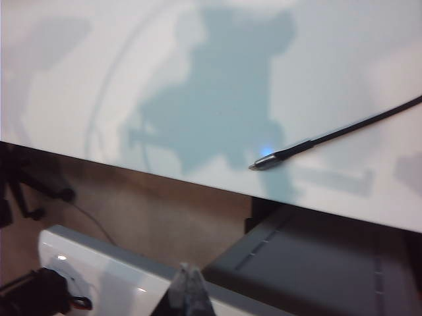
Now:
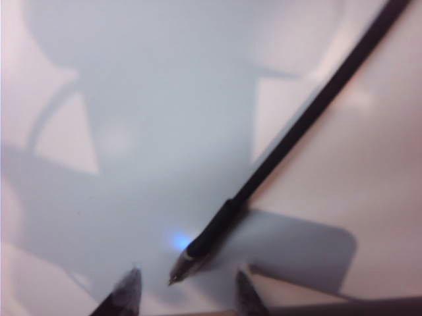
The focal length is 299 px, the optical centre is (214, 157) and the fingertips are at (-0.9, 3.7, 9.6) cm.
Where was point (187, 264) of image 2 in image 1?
[270, 159]
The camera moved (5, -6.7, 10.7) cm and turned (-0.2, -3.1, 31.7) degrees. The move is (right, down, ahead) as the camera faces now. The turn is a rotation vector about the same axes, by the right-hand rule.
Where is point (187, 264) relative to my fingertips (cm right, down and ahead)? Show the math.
In image 1: (270, 159)
Lens distortion: small
Corrected for the turn = (270, 159) rotated by (0.2, 3.1, -31.7) degrees = (278, 124)
Shift in y = 124 − 264 = -140 px
Pixels from centre = 124 − 157 = -33 px
Depth = (focal length × move down − pixels from centre × move ahead) ÷ shift = (299 × (-6.7) − (-33) × 10.7) ÷ (-140) = (-2003.3 − (-353.1)) ÷ (-140) = -1650.2 ÷ (-140) = 11.8 cm
Right of the camera = (x − centre x) × depth ÷ focal length = (187 − 214) × 11.8 ÷ 299 = -1.1 cm
Down from the camera = (y − centre y) × depth ÷ focal length = (264 − 157) × 11.8 ÷ 299 = 4.2 cm
From the fingertips = (right, down, depth) − fingertips = (-1.1, 4.2, 11.8) − (-0.9, 3.7, 9.6) = (-0.2, 0.5, 2.2) cm
Would closing now pinch that exact spot? no
